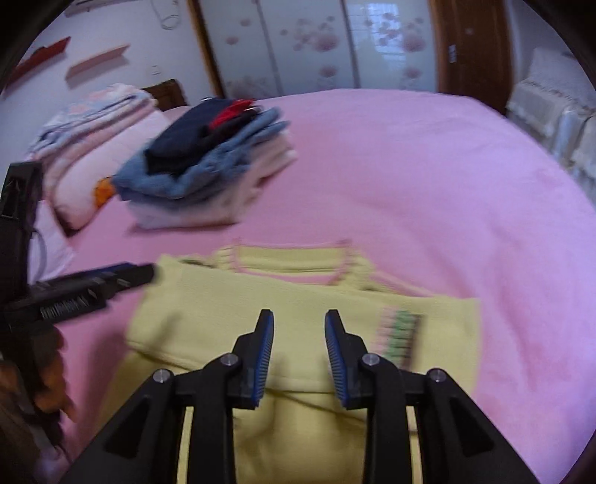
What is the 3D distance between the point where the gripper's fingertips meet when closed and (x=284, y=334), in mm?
58

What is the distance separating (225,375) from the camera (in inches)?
2.71

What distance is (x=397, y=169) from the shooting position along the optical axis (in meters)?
0.333

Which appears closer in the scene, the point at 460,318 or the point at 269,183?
the point at 460,318

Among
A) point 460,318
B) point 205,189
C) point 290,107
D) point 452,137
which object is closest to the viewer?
point 460,318

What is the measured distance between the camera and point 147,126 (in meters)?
0.671

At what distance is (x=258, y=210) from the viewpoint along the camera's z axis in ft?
1.072

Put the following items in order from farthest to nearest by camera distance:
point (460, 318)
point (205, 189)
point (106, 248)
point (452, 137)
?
point (452, 137), point (106, 248), point (205, 189), point (460, 318)

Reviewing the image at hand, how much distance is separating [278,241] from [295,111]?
29.29 inches

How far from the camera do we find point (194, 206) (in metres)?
0.303

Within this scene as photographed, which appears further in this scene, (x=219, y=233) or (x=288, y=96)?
(x=288, y=96)

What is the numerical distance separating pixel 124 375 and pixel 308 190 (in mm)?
347

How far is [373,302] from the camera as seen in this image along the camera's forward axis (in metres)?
0.179

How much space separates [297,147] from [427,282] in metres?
0.407

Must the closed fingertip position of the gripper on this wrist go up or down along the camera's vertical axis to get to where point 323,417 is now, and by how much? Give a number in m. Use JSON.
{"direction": "down", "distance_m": 0.077}

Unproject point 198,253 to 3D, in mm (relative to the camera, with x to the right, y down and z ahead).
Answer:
(-134, -3, 285)

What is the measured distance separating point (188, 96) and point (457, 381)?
7.635 feet

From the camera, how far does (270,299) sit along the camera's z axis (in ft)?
0.663

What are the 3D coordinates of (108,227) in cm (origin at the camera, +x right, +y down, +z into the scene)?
(-48.5, -7.2, 42.7)

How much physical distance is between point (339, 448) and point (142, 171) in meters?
0.446

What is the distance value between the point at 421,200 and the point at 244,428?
323 millimetres

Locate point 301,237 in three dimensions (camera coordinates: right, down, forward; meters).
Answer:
(0.003, -0.021, 0.265)

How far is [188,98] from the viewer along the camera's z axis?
1496 millimetres

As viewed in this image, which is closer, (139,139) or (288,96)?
(139,139)

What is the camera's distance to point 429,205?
0.261 m

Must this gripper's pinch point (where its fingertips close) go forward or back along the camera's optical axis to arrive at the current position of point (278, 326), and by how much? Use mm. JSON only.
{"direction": "forward", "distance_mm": 55}

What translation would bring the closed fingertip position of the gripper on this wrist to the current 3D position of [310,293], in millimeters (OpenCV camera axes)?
(9, -3, 68)
